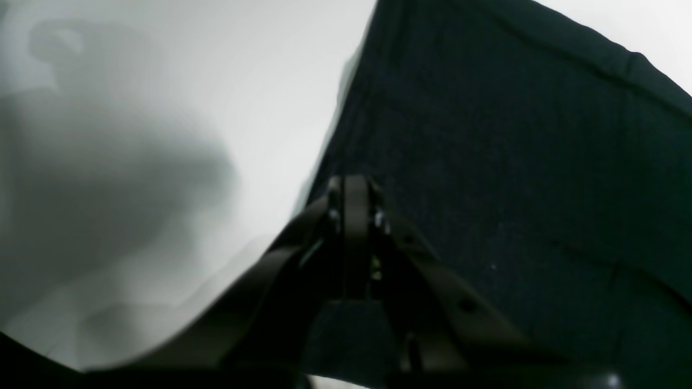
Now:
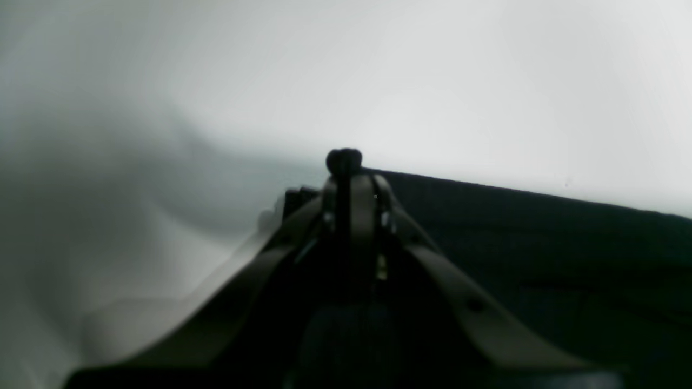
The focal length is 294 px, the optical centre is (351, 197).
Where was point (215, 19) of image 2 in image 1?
out of view
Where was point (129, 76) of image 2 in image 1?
out of view
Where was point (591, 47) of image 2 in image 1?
[650, 38]
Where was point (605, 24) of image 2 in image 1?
[667, 21]
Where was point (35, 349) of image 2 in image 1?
[92, 186]
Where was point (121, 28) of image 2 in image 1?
out of view
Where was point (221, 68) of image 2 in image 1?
out of view
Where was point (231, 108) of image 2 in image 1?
[307, 23]
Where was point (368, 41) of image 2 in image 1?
out of view
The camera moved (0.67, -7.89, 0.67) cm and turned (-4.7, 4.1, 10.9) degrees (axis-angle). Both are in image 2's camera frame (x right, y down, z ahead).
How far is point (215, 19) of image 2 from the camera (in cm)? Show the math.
In image 1: out of view, so can't triangulate
Estimated depth ≈ 20.6 cm
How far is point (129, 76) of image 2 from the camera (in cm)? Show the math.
In image 1: out of view, so can't triangulate
Estimated depth ≈ 19.4 cm
